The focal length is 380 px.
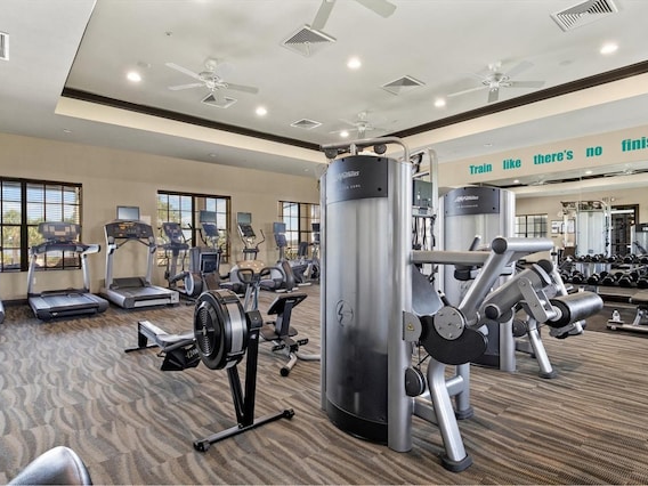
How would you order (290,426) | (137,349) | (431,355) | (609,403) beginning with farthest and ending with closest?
(137,349) → (609,403) → (290,426) → (431,355)

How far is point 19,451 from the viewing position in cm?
210

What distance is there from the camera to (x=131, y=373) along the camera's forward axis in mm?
3349

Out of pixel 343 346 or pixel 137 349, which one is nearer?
pixel 343 346

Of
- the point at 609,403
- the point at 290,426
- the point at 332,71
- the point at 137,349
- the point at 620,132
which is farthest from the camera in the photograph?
the point at 620,132

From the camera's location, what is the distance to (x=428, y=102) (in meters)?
6.71

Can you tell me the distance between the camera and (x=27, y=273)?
7.01 meters

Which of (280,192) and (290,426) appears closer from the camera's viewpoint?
(290,426)

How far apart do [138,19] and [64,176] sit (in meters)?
4.65

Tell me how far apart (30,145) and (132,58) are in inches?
145

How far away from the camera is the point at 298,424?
2.44m

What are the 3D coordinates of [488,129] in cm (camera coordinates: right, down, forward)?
(296, -204, 700)

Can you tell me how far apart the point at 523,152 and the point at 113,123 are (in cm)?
789

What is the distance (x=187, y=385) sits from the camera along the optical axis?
10.1ft

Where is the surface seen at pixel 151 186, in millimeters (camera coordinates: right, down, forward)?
(-3913, -1274, 8494)

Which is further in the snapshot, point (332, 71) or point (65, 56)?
point (332, 71)

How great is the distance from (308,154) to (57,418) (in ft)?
25.7

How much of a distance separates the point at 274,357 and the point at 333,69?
3.93 m

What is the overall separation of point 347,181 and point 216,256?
13.3 ft

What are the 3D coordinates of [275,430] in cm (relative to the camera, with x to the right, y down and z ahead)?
(-30, 116, 236)

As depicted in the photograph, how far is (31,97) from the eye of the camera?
5.11 metres

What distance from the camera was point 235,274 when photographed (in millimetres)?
4584

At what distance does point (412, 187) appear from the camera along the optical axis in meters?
2.28
